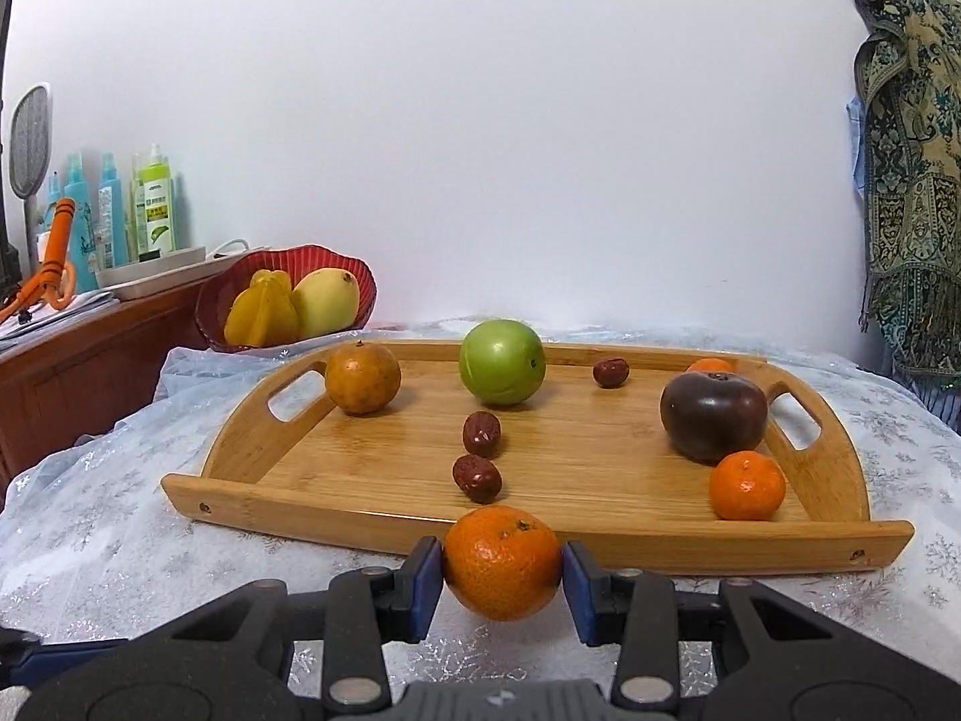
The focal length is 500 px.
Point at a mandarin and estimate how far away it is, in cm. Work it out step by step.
Pixel: (501, 563)
Opposite edges: (500, 621), (505, 506)
Apparent size = √((505 - 500)² + (621 - 506)²) = 115 px
Real size ≈ 3.3 cm
Depth = focal length × real size / apparent size = 500 × 3.3 / 115 = 14.3 cm
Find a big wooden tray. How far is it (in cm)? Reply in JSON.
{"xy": [375, 462], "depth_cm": 28.2}
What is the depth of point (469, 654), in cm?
17.6
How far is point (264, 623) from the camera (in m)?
0.072
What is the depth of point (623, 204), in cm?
63.8
